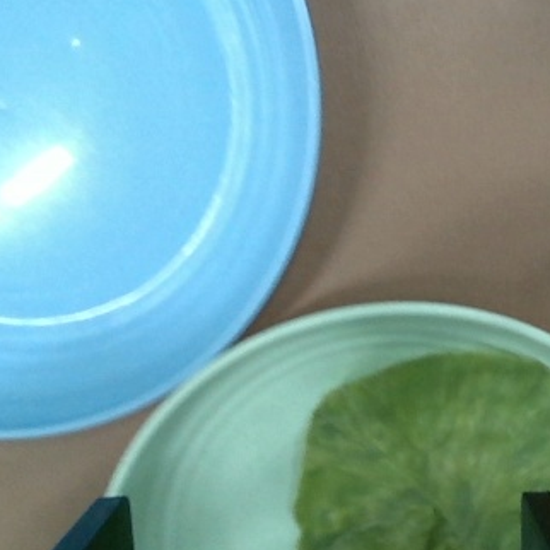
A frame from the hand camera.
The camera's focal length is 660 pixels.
Q1. Sliding the crinkled green leaf straight sideways out of the frame, which way is the longer trip, left or right?
A1. left

Q2. If the camera wanted to lean toward the plate at 70,72, which way would it lean, right or left?
A2. left

